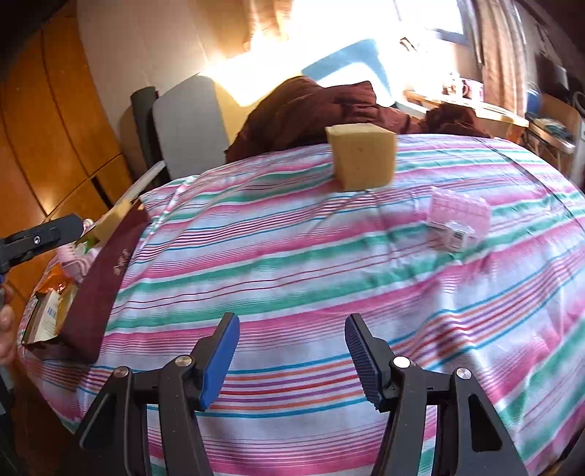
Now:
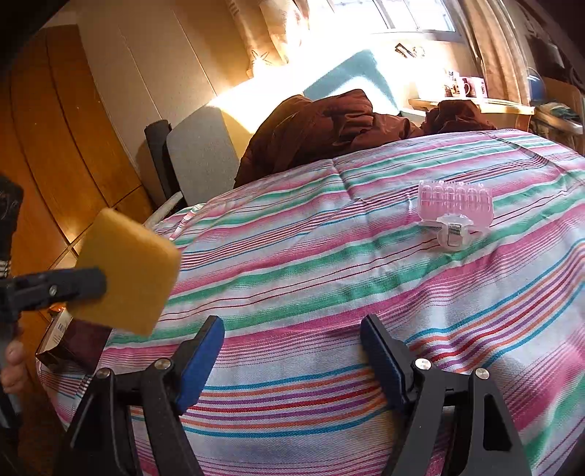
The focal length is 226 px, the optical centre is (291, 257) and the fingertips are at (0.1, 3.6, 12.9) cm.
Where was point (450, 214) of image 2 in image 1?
[457, 222]
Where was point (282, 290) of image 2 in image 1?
[309, 274]
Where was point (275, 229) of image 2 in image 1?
[288, 210]
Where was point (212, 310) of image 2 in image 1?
[237, 294]
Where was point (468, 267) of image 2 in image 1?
[467, 266]
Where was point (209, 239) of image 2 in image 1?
[215, 216]
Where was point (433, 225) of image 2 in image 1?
[439, 227]
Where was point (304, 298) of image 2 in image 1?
[333, 283]
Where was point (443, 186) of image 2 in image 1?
[451, 196]
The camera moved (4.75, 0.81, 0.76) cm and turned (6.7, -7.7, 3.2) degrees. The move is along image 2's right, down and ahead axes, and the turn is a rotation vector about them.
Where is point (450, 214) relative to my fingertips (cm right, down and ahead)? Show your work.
Same point in image 1: (457, 222)
Lens distortion: too large to triangulate
Depth by eye ≈ 13.2 cm
Right of the camera ≈ 11.6 cm
Down from the camera ≈ -3.1 cm
From the fingertips = (right, down, depth) − fingertips = (11.6, -3.1, 13.2) − (0.1, 3.6, 12.9) = (11.5, -6.7, 0.3) cm
Between the fingers? no
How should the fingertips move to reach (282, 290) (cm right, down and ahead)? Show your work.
Same point in image 1: (309, 274)
Lens distortion: small
With the camera's turn undone = (309, 274) rotated by (-6.7, 7.7, -3.2) degrees = (342, 300)
Shift in x = 342 − 282 = 60 px
Pixels from centre = 342 − 291 = 51 px
Depth = (focal length × move right − pixels from centre × move ahead) / shift = (226 × 4.75 − 51 × 0.76) / 60 = (1073.5 − 38.76) / 60 = 1034.74 / 60 = 17.2 cm
Right of the camera = (x − centre x) × depth / focal length = (282 − 291) × 17.2 / 226 = -0.7 cm
Down from the camera = (y − centre y) × depth / focal length = (290 − 257) × 17.2 / 226 = 2.5 cm
From the fingertips = (right, down, depth) − fingertips = (-0.7, 2.5, 17.2) − (0.1, 3.6, 12.9) = (-0.8, -1.1, 4.3) cm
Between the fingers? no
